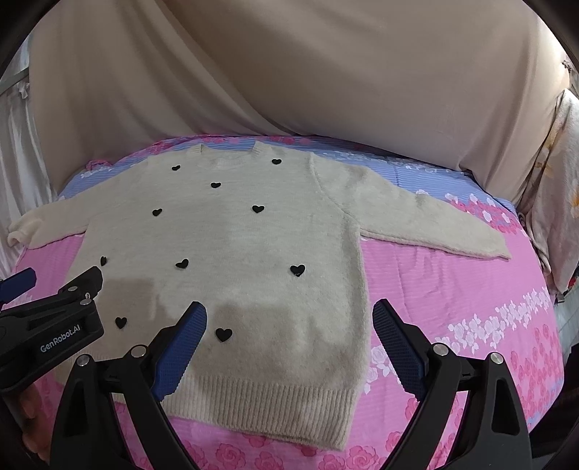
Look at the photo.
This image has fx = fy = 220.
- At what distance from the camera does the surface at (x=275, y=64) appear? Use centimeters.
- Close to 37.1 cm.
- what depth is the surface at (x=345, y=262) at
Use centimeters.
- I'd estimate 29.8 cm.
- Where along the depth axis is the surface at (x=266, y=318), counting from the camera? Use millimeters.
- The camera is 244 mm from the surface at (x=266, y=318).
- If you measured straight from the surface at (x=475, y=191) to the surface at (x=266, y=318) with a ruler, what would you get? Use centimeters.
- Estimated: 65.7 cm.
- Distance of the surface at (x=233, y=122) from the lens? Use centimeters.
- 50.3 cm.
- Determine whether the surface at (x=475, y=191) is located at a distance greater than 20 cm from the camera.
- Yes
